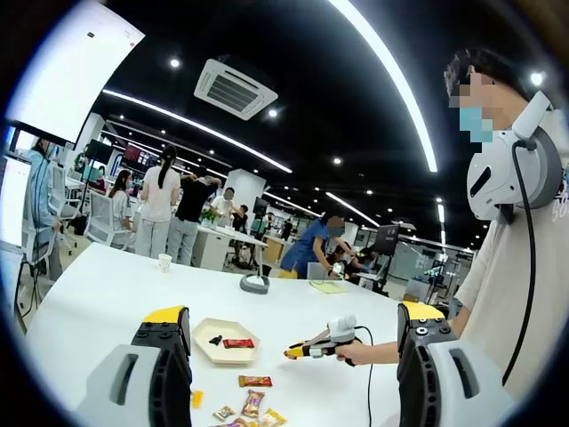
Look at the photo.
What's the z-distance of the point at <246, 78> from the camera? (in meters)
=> That's 1.555 m.
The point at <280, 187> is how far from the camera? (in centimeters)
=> Its depth is about 554.8 cm.
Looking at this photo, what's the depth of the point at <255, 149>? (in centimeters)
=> Roughly 396.1 cm from the viewpoint.
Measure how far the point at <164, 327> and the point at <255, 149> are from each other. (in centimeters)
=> They're about 427.0 cm apart.
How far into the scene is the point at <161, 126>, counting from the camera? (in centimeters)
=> 385.4 cm from the camera.
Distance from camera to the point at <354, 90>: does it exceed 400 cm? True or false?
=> False.
